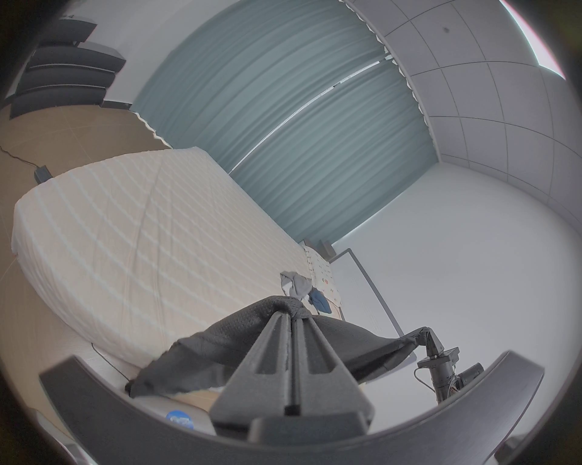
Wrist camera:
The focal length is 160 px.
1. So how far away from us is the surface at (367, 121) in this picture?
1.50 metres
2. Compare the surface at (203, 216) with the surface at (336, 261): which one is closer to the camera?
The surface at (203, 216)
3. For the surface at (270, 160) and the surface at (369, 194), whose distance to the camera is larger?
The surface at (369, 194)
